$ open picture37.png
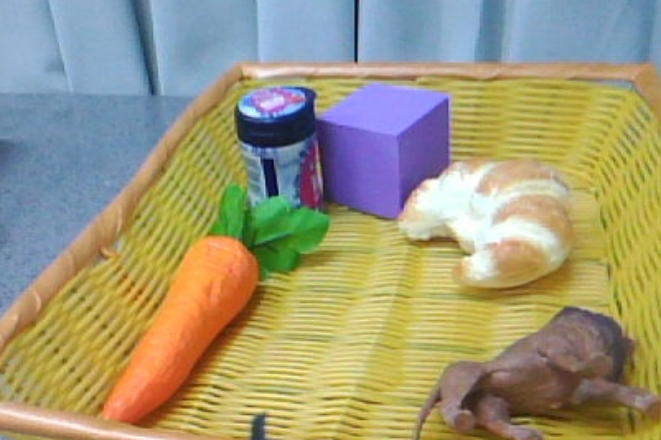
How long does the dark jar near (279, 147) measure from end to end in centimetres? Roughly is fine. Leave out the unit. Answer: 7
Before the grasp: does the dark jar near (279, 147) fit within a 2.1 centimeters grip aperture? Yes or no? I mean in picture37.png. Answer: no
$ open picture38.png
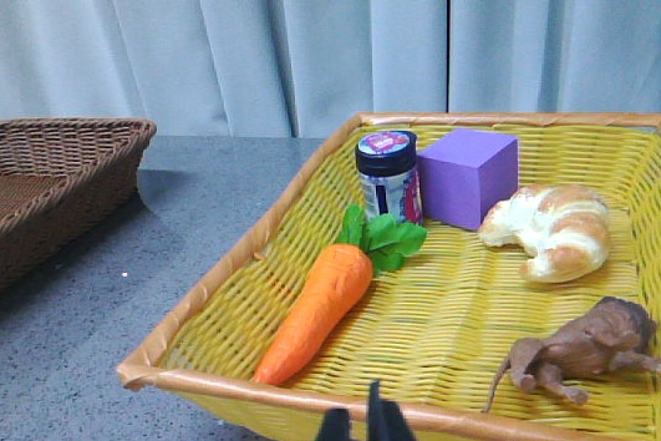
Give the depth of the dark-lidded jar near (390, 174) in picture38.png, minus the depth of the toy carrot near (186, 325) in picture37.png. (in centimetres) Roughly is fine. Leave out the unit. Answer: 9
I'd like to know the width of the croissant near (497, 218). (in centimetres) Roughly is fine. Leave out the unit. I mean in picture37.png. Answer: 10
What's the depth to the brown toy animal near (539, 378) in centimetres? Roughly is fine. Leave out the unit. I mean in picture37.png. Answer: 34
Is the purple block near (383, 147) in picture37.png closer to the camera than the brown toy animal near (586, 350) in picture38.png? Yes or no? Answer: no
